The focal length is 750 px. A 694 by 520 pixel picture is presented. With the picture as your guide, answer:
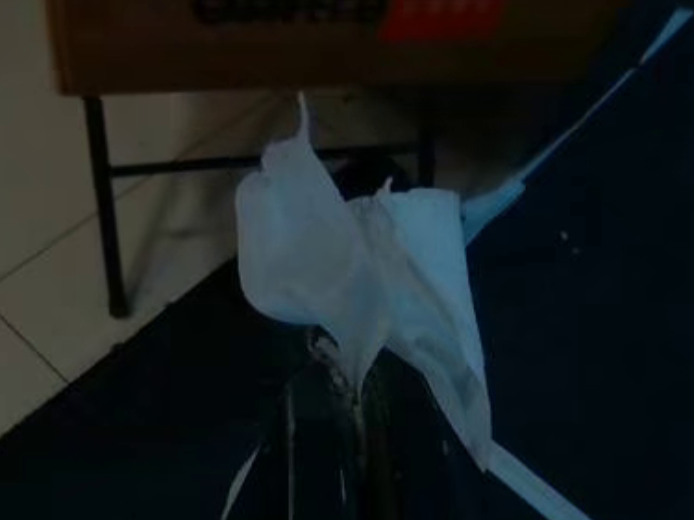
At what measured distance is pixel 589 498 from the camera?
82.5 centimetres

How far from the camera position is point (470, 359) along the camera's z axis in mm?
115

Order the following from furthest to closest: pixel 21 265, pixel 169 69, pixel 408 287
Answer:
pixel 21 265
pixel 169 69
pixel 408 287

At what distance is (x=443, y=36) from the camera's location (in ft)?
1.913

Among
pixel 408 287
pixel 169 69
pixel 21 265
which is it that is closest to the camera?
pixel 408 287

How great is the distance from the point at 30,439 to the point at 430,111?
0.572m

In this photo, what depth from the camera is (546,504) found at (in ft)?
2.663

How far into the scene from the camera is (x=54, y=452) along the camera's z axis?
76.4cm

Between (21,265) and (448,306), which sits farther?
(21,265)

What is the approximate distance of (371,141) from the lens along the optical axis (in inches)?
43.84

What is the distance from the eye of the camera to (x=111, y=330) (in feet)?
2.811

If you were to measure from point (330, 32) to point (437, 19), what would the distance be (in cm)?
8.3

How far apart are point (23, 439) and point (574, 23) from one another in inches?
26.13

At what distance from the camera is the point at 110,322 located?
863 millimetres

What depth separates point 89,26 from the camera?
0.493m

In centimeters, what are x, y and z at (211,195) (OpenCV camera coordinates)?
(-18.4, -8.7, 100.5)

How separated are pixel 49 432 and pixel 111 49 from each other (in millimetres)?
450

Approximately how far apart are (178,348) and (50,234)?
0.237 meters

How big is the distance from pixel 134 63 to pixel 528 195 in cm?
70.1

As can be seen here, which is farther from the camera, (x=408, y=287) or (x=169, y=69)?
(x=169, y=69)

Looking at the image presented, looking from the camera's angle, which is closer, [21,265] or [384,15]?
[384,15]

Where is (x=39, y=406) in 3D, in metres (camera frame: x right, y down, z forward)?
(-0.335, 0.160, 0.791)

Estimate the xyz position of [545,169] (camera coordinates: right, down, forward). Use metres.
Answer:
(0.289, -0.133, 1.134)
